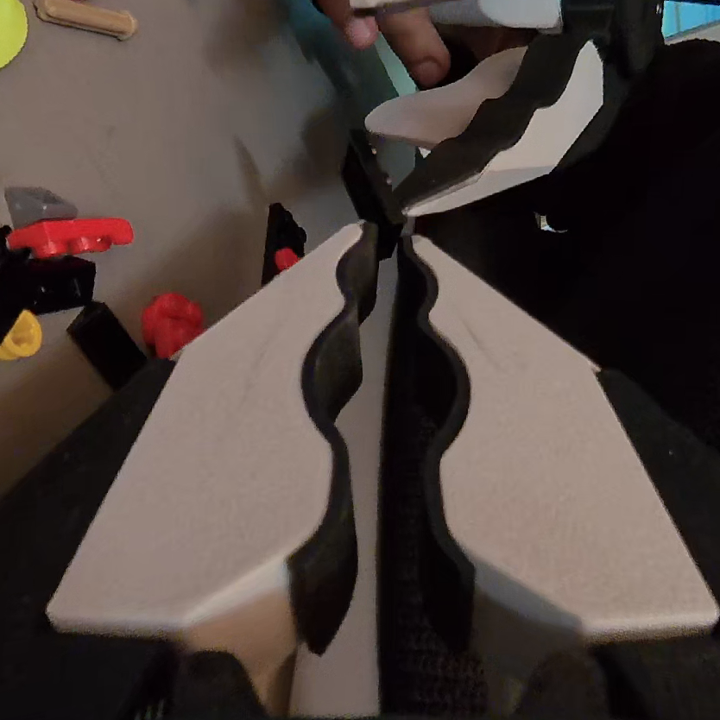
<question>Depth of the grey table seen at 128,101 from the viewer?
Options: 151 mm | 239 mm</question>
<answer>151 mm</answer>
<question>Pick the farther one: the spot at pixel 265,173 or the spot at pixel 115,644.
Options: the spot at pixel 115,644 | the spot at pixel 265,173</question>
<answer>the spot at pixel 265,173</answer>
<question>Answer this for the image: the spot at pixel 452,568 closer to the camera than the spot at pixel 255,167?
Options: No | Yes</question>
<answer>Yes</answer>
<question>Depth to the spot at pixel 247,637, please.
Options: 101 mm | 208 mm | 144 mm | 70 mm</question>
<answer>70 mm</answer>
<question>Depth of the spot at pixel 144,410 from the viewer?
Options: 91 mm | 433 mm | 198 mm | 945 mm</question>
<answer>91 mm</answer>
